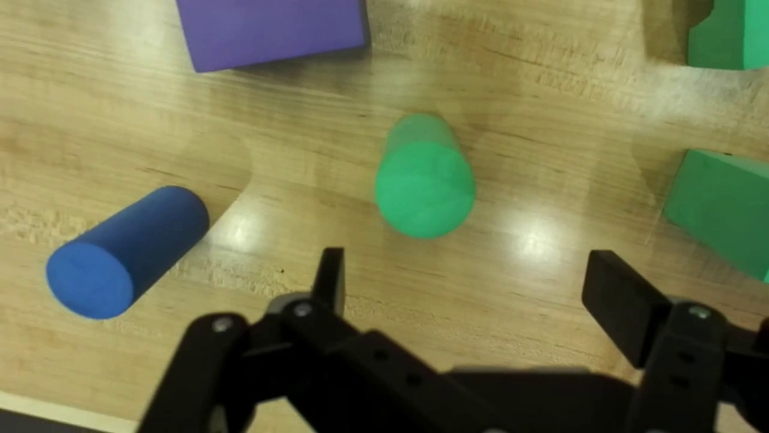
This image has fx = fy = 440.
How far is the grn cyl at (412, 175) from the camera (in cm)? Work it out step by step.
Physical size ≈ 3.6 cm
Edges: (376, 175), (473, 175)
Size in pixels = 473 − 376 = 97 px
Distance = focal length × physical size / size in pixels = 440 × 3.6 / 97 = 16.3 cm
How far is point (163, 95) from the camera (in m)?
0.237
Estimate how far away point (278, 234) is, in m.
0.264
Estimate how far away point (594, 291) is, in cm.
15.4
